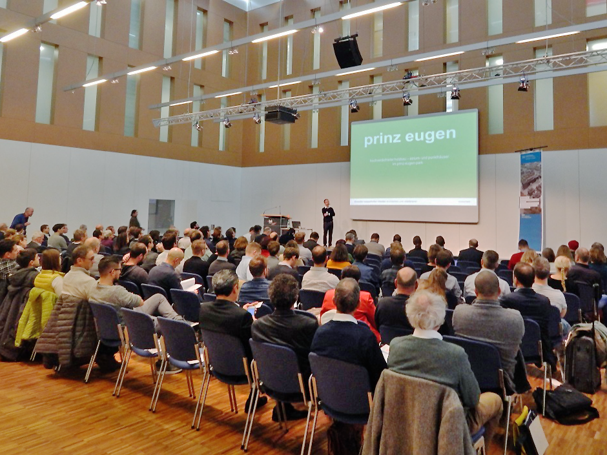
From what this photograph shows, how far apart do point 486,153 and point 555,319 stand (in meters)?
9.35

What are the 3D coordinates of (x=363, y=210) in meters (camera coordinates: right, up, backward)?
(1.92, 0.54, -13.75)

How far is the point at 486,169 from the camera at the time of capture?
12.1 m

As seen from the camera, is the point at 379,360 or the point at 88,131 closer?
the point at 379,360

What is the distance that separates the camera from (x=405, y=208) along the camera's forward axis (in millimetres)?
12867

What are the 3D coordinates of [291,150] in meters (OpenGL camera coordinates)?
(-0.45, 2.86, -15.86)

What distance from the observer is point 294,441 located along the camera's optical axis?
3053 millimetres

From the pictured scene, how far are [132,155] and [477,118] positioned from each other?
10559 mm

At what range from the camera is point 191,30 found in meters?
15.1

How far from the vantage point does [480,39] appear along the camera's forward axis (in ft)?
40.4

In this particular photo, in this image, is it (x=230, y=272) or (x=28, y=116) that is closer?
(x=230, y=272)

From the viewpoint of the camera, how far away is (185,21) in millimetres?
15060

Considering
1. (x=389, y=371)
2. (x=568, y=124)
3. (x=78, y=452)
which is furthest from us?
(x=568, y=124)

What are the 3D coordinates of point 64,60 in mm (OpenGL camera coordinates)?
(-6973, 4888, -12452)

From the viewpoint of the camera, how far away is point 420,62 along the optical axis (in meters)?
13.1

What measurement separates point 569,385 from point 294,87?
1376 centimetres

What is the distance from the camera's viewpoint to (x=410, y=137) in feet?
41.6

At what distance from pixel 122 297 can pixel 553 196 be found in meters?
11.1

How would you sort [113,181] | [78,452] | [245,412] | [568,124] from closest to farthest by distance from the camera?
[78,452] < [245,412] < [568,124] < [113,181]

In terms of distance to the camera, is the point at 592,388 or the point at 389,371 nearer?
the point at 389,371

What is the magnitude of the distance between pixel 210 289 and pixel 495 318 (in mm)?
3713

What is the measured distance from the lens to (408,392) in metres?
2.05

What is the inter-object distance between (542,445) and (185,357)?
2.56 meters
